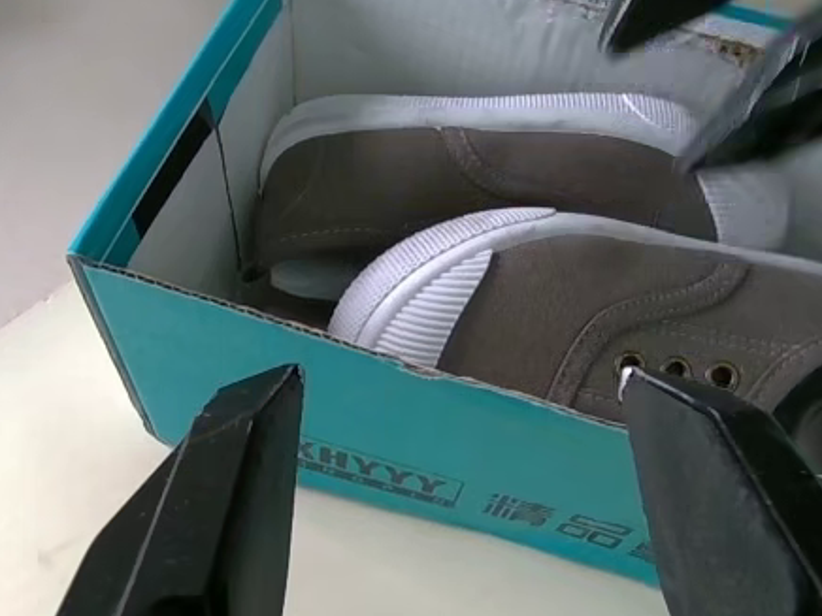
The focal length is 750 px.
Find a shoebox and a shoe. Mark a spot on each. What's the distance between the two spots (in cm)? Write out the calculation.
Shoebox: pixel (355, 4), depth ≈ 22.3 cm
Shoe: pixel (359, 170), depth ≈ 21.4 cm
Gap in the image plane ≈ 5.3 cm
Depth gap = 22.3 − 21.4 = 0.9 cm
Straight-line distance = √(gap in the image plane² + depth gap²) = √(5.3² + 0.9²) = 5.4 cm
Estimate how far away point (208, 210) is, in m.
0.199
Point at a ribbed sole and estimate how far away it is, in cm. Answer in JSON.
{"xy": [406, 302], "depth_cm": 17.9}
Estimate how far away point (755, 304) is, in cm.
18.8
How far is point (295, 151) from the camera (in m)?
0.220
